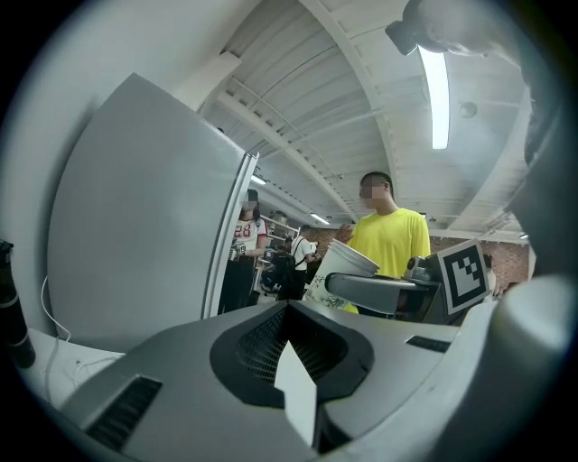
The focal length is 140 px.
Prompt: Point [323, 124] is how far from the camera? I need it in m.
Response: 1.609 m

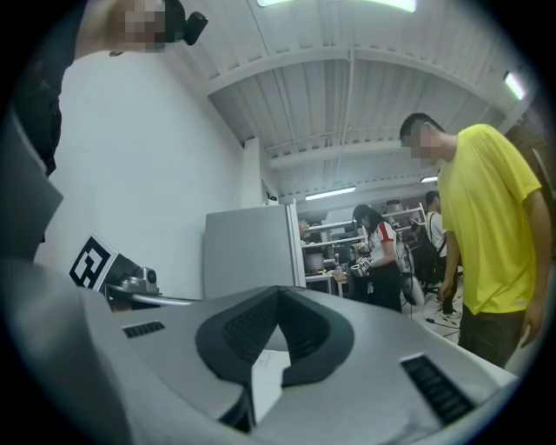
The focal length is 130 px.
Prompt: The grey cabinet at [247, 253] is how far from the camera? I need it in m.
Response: 0.673 m

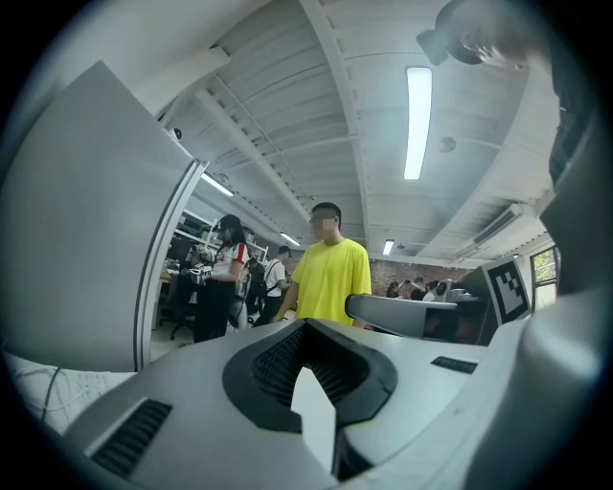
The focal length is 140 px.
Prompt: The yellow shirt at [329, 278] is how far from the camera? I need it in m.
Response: 0.888 m

